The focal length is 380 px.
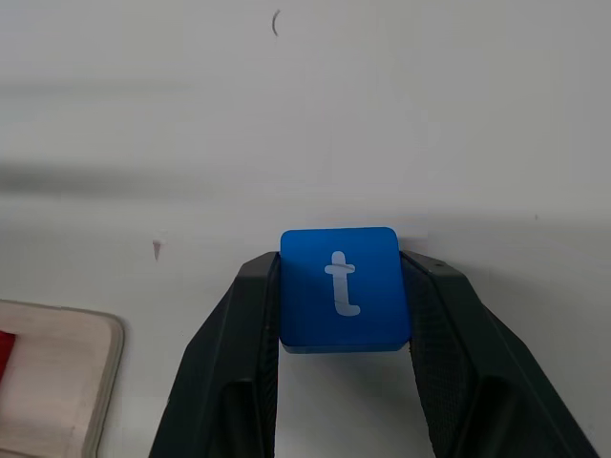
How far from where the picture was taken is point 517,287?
0.378 ft

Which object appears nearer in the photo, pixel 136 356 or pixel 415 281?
pixel 415 281

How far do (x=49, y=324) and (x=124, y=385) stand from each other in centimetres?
3.5

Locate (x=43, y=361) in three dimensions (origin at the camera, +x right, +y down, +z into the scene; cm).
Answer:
(-8.6, 4.4, 12.5)

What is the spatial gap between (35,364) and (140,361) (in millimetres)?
36

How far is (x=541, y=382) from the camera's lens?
0.061 m

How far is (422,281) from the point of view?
8.0cm

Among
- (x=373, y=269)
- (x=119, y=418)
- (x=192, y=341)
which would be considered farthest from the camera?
(x=119, y=418)

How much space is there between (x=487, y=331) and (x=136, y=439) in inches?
4.26

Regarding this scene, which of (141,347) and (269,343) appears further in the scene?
(141,347)

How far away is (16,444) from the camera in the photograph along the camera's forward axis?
4.57 inches

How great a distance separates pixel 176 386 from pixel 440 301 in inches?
1.92

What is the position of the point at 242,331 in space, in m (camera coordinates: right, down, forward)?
(-0.010, 0.018, 0.066)

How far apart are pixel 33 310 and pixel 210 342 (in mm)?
103

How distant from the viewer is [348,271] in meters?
0.094

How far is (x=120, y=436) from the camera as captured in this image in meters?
0.116

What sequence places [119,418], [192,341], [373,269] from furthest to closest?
[119,418]
[373,269]
[192,341]

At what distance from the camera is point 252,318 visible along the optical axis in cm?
6.8

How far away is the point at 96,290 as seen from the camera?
13.5cm

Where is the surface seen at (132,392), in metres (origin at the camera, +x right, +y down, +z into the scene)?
(-0.055, 0.052, 0.121)

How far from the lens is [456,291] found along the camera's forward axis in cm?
7.3

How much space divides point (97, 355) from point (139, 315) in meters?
0.018

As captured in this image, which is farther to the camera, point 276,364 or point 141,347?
point 141,347
